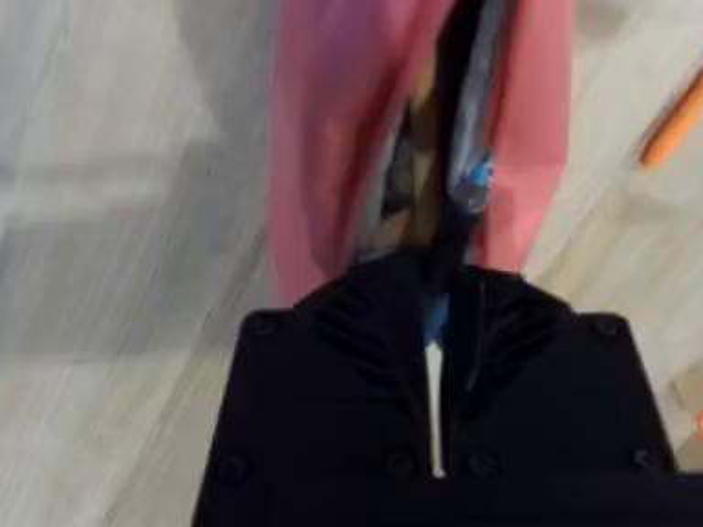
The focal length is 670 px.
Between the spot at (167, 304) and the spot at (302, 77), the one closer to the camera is the spot at (302, 77).
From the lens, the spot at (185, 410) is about 35.5 centimeters away.
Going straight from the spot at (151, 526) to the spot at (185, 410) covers 9.4 centimeters.
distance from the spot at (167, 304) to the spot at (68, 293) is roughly 4.0 centimeters
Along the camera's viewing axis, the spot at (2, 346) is 31.9 centimeters out.
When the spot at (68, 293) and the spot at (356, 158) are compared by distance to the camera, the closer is the spot at (356, 158).
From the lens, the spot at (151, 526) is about 40.4 centimeters away.
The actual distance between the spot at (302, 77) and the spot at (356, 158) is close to 3.0 centimeters.
